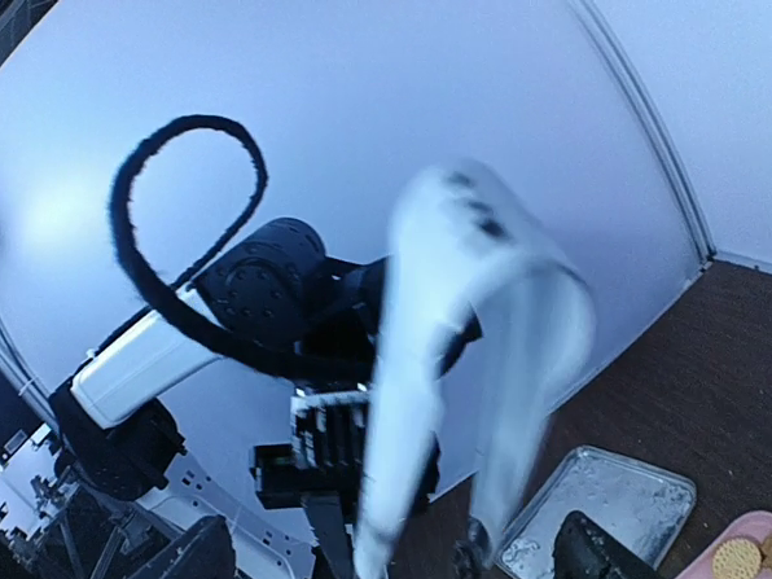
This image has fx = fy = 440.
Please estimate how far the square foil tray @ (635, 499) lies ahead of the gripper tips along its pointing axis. Approximately 21.7 cm.
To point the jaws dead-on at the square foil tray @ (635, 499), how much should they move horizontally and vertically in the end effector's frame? The gripper should go 27.1 cm to the right and 26.4 cm down.
